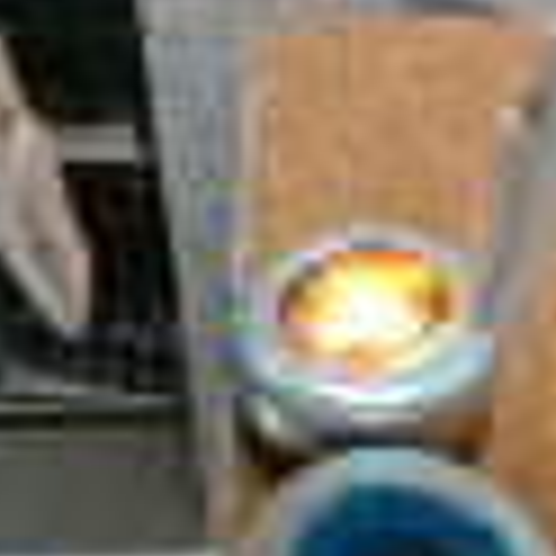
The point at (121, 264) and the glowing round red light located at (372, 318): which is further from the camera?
point at (121, 264)
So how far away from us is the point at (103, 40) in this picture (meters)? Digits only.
1.478
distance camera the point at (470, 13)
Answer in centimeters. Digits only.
90.2
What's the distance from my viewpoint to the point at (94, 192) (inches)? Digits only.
60.1
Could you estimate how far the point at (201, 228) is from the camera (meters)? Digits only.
1.124
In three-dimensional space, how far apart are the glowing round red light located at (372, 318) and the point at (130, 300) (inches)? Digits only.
60.3
